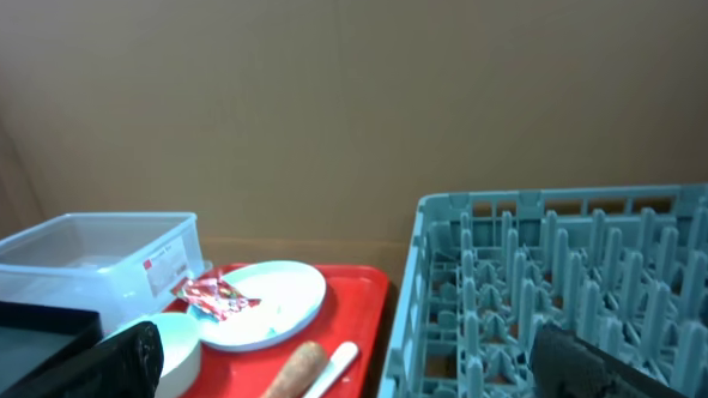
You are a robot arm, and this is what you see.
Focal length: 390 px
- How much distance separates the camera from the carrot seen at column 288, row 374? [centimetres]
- Roughly 37.0cm from the viewpoint.
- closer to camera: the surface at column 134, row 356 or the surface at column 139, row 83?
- the surface at column 134, row 356
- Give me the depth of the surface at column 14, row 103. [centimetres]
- It's about 79.4cm away.
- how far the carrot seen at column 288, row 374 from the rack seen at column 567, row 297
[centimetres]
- Best guess: 29.8cm.
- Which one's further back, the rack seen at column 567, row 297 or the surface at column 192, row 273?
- The surface at column 192, row 273 is the more distant one.
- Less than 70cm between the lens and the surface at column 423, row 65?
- Yes
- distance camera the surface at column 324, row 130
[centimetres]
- Roughly 62.8cm.
